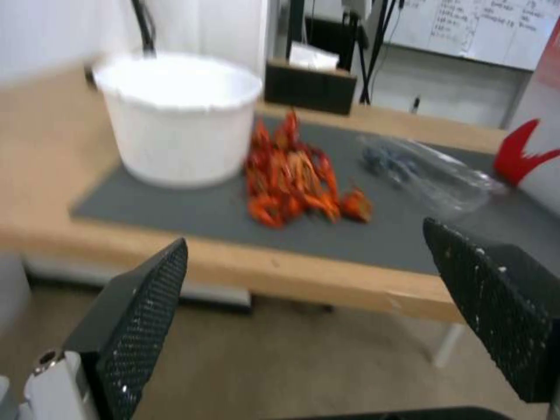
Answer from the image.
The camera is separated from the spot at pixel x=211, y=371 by 105.3 cm.
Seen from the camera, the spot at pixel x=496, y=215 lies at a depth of 43.6 cm.
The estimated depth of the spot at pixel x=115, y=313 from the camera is 7.8 cm.
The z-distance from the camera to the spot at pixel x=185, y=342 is 111.9 cm.
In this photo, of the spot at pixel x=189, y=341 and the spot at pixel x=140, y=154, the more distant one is the spot at pixel x=189, y=341.
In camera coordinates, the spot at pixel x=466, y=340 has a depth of 130.6 cm.
